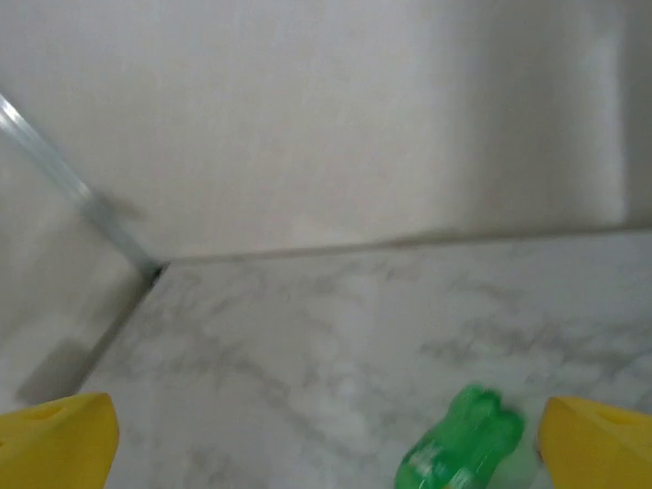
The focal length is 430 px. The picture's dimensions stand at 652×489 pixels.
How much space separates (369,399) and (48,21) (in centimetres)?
60.6

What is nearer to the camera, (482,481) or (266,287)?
(482,481)

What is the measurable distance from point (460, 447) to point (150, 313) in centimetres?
60.5

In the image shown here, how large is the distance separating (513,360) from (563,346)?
50mm

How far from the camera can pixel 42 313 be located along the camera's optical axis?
2.379ft

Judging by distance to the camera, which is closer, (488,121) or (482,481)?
(482,481)

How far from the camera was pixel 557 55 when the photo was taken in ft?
1.30

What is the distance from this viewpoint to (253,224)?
0.71 metres

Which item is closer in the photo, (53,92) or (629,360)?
(629,360)

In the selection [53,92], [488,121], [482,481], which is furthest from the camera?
[53,92]

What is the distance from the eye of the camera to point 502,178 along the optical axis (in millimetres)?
507

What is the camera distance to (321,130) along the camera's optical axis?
533 millimetres

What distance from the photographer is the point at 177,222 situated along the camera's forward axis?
0.77 m

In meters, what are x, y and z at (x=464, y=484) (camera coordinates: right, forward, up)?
(0.107, 0.328, -0.186)

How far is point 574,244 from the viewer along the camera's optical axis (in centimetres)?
50.6

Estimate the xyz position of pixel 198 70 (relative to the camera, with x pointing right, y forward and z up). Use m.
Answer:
(-0.155, 0.524, 0.211)

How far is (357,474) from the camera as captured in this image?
415mm

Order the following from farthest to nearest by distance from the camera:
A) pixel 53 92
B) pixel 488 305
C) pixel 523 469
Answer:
pixel 53 92 > pixel 488 305 > pixel 523 469

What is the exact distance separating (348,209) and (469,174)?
17.8 cm

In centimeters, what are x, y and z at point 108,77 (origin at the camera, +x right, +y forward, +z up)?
(-29.2, 57.7, 22.5)

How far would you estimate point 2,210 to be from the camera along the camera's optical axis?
0.69 m

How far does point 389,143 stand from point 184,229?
43.5 cm

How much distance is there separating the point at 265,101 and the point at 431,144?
20.7cm
